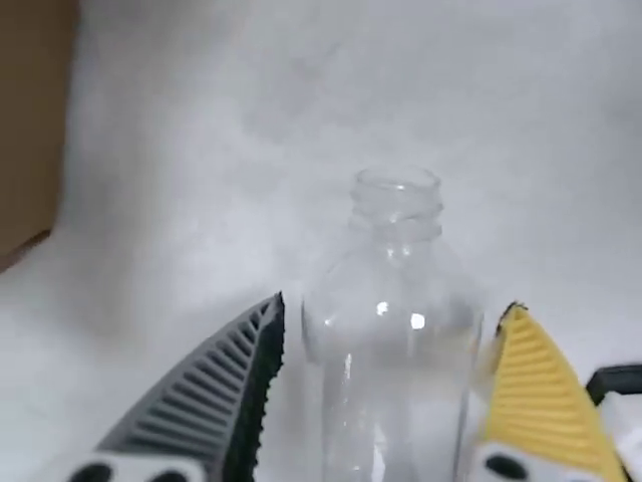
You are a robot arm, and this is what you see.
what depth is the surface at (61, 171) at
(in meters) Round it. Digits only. 0.11
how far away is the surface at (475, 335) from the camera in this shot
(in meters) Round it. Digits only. 0.13
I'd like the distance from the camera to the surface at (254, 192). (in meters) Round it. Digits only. 0.12
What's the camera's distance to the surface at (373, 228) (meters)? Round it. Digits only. 0.12
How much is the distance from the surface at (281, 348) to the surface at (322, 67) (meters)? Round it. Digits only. 0.07
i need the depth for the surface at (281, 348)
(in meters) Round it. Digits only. 0.12
